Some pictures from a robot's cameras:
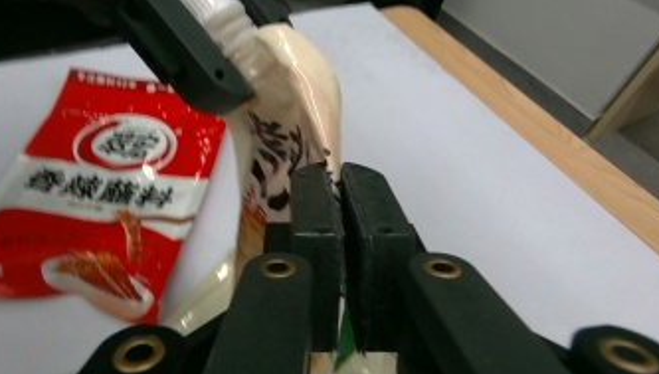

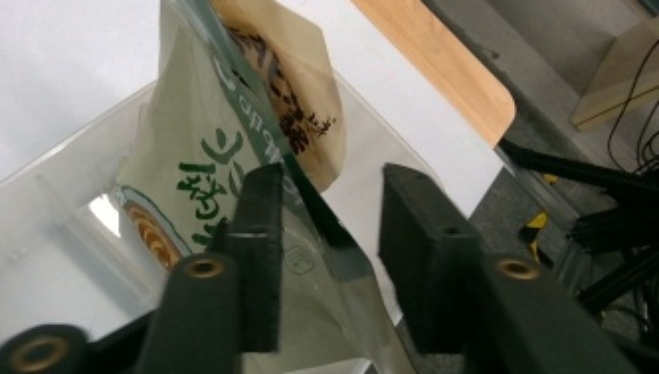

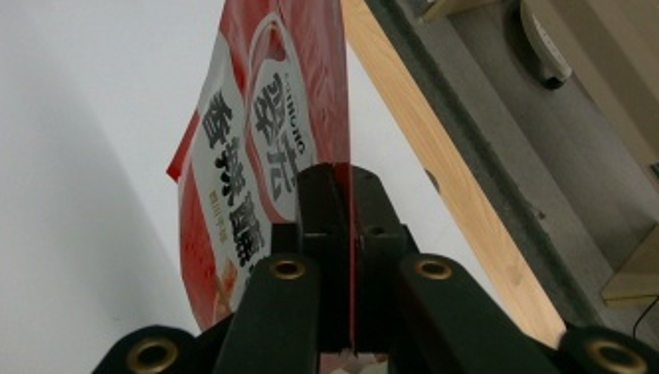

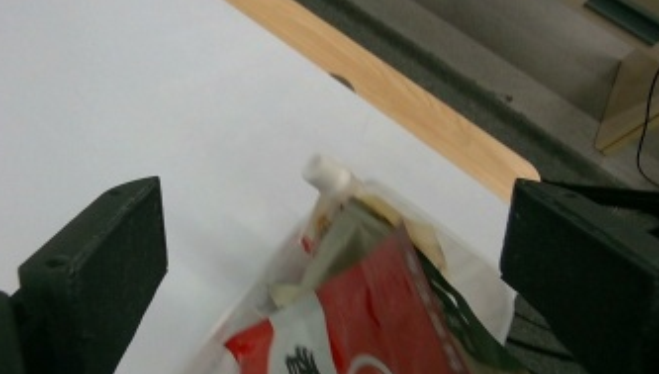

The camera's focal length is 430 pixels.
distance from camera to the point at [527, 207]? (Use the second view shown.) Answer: Roughly 1.233 m from the viewpoint.
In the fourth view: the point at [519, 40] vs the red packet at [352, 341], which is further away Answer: The point at [519, 40] lies farther out.
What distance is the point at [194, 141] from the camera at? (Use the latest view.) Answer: Somewhere near 0.373 m.
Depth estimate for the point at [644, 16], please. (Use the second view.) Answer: Depth: 1.129 m.
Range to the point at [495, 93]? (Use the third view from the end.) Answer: Roughly 0.402 m.
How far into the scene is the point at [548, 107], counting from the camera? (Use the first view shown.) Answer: That's 1.493 m.
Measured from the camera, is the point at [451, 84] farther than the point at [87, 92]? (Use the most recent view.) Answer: yes
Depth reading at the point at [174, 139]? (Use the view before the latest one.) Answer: Close to 0.373 m.
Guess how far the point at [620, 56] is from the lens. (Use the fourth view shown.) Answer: Close to 1.786 m.
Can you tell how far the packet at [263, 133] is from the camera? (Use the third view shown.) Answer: Depth: 0.160 m.
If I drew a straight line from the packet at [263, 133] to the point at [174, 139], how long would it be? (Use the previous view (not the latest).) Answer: Roughly 0.242 m in a straight line.
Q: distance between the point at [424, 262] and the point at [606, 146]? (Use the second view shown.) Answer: The distance is about 1.605 m.
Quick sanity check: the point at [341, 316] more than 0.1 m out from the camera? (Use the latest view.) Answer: yes
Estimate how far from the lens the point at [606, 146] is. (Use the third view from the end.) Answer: About 1.426 m from the camera.
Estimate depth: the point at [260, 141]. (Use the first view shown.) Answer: Approximately 0.117 m.
